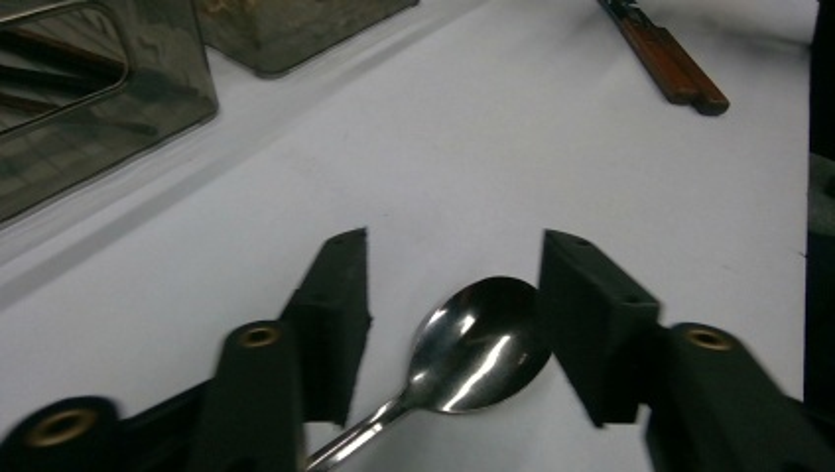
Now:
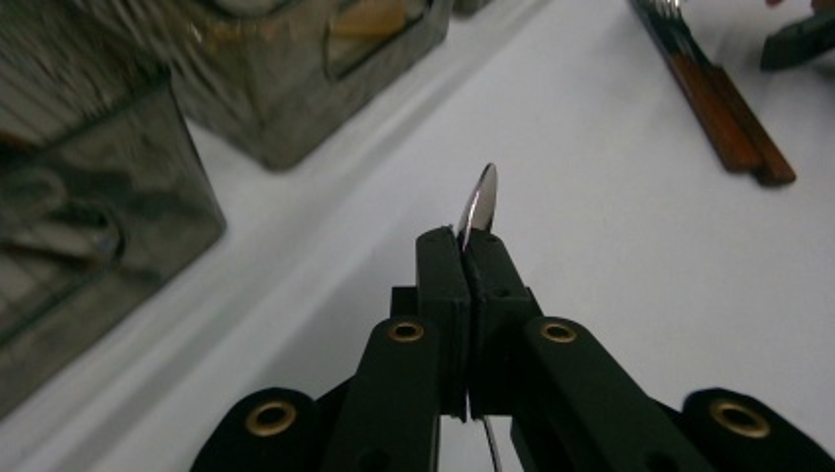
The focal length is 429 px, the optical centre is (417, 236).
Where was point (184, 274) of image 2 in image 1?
[179, 139]
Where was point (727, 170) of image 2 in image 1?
[668, 101]
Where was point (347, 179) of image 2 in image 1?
[327, 86]
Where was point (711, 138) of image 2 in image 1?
[654, 77]
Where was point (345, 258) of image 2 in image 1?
[321, 137]
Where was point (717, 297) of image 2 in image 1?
[655, 185]
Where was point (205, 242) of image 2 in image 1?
[200, 116]
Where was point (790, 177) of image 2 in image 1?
[724, 104]
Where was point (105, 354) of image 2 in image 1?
[105, 187]
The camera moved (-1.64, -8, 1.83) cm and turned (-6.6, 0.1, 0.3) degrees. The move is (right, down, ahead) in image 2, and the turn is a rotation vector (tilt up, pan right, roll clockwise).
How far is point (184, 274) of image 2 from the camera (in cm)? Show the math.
Same point in image 1: (179, 139)
Lens distortion: small
Corrected for the turn = (179, 139) rotated by (6.6, -0.1, -0.3) degrees = (169, 87)
Disparity in y = 87 - 274 = -187 px
Pixels from centre = 87 - 236 = -149 px
Depth = (focal length * move down - pixels from centre * move ahead) / disparity = (429 * (-8) - (-149) * 1.83) / (-187) = (-3432 - (-272.67)) / (-187) = -3159.33 / (-187) = 16.9 cm
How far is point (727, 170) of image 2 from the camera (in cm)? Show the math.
Same point in image 1: (668, 101)
Lens distortion: small
Corrected for the turn = (668, 101) rotated by (6.6, -0.1, -0.3) degrees = (677, 43)
Disparity in y = 43 - 170 = -127 px
Pixels from centre = 43 - 236 = -193 px
Depth = (focal length * move down - pixels from centre * move ahead) / disparity = (429 * (-8) - (-193) * 1.83) / (-127) = (-3432 - (-353.19)) / (-127) = -3078.81 / (-127) = 24.2 cm
